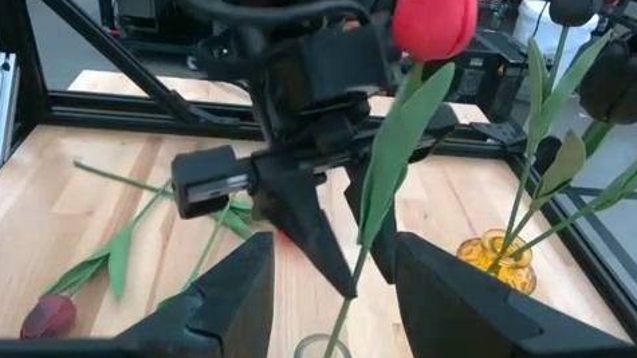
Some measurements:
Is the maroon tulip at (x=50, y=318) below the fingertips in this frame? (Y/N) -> Y
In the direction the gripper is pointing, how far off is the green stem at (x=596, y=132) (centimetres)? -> Roughly 14.0 centimetres
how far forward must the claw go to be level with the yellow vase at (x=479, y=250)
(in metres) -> Roughly 0.258 metres
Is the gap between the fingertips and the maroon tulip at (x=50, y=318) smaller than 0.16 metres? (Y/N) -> N
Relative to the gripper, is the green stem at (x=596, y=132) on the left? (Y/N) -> N
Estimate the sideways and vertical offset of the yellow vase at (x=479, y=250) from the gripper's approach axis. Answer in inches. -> Right by 6.3 inches and down by 6.1 inches
